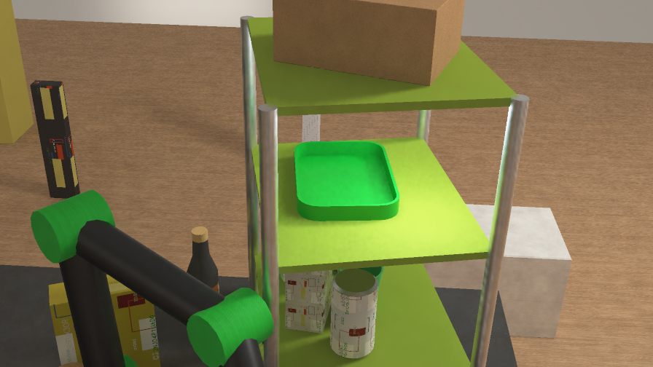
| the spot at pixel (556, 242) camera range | 237 cm. |
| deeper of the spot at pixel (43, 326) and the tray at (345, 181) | The spot at pixel (43, 326). |
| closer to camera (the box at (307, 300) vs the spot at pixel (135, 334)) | The box at (307, 300). |
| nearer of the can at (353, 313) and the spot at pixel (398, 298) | The can at (353, 313). |
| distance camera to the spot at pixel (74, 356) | 127 cm. |
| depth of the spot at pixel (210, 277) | 140 cm. |
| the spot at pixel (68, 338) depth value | 125 cm. |
